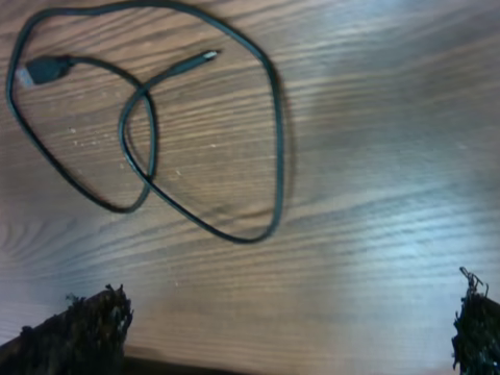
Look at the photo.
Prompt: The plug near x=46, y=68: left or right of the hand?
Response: left

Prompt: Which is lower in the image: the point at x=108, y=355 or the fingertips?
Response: the point at x=108, y=355

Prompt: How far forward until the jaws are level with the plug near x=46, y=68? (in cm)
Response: 17.8

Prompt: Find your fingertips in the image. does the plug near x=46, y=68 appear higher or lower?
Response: higher

